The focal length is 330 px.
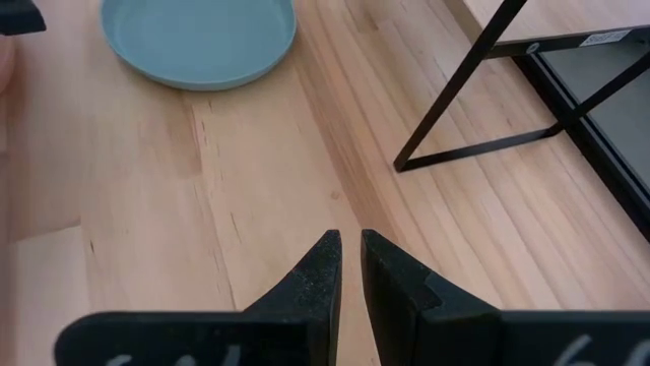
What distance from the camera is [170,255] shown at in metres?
0.239

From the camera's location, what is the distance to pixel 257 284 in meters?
0.240

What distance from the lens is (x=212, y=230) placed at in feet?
0.825

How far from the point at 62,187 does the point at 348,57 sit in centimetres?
28.7

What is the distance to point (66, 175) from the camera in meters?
0.252

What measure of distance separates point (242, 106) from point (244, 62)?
0.167 feet

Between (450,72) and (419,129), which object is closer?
(419,129)

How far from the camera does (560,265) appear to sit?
0.288m

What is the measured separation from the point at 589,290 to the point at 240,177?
316mm

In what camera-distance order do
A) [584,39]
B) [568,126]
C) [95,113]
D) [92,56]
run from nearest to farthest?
[584,39], [95,113], [92,56], [568,126]

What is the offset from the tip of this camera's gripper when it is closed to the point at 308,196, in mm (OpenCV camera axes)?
(-22, -9, 168)

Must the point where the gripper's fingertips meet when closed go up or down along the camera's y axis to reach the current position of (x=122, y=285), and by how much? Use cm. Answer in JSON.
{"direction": "down", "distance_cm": 5.0}

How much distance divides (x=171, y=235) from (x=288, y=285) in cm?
20.7

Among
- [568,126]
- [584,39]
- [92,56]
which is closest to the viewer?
[584,39]

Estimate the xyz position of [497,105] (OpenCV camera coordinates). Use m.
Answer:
(0.194, -0.089, 0.363)

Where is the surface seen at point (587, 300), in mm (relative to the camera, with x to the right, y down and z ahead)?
(226, 98, 278)

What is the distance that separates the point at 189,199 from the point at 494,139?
30.0 centimetres

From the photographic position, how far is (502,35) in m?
0.180

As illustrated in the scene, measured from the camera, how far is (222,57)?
0.324 metres

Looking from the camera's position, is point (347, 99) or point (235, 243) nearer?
point (235, 243)

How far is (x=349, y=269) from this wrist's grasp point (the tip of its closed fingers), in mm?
154

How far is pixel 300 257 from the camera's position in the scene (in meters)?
0.253

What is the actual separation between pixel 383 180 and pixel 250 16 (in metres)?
0.229

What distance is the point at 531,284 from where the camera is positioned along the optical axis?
276 millimetres

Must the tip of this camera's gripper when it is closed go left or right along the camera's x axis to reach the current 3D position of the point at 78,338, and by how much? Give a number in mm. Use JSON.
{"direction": "left", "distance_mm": 37}

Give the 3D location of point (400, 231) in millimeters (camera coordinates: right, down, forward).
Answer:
(66, 39, 277)

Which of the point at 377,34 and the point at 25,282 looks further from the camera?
the point at 377,34
